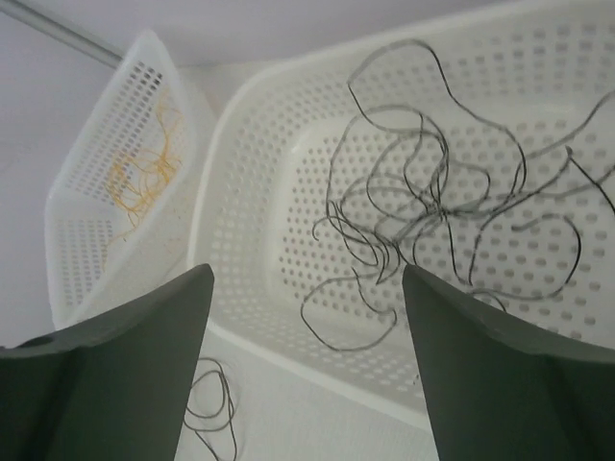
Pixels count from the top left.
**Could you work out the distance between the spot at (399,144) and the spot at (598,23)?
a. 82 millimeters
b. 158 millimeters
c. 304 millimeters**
b. 158 millimeters

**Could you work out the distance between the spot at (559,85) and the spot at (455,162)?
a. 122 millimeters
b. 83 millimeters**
b. 83 millimeters

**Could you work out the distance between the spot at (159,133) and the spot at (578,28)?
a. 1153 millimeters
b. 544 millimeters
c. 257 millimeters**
b. 544 millimeters

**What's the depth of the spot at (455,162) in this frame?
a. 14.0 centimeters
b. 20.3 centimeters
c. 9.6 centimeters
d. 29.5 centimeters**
d. 29.5 centimeters

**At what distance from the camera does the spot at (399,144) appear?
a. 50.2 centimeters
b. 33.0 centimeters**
b. 33.0 centimeters

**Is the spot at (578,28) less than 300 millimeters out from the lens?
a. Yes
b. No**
a. Yes

